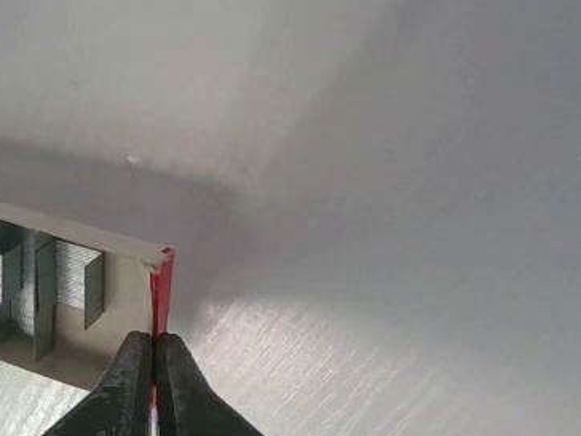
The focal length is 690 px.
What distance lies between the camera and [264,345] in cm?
15.9

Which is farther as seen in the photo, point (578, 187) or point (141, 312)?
point (141, 312)

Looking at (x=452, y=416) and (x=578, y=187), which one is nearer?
(x=578, y=187)

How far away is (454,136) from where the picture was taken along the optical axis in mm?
134

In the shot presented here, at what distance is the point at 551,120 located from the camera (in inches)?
5.11

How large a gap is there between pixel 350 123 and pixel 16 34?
0.239ft

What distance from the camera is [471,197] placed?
0.14 meters

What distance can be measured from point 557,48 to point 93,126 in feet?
0.29

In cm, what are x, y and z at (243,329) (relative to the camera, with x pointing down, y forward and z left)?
(2.6, 15.8, 1.1)

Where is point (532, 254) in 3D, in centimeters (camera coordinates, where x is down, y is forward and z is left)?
(0.7, 13.9, -4.4)

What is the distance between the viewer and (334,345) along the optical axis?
0.15 m

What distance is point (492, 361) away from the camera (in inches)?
5.86

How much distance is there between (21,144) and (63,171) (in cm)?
1.2

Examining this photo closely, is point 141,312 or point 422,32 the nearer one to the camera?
point 422,32

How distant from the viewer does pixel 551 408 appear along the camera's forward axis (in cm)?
15.0

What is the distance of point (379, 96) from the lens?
0.13 m

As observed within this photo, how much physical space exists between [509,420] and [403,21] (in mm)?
86

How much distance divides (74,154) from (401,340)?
8.2cm

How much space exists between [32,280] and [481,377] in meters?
0.10

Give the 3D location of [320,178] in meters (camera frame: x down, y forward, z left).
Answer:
(-0.008, 0.141, -0.005)

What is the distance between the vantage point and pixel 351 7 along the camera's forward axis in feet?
0.42
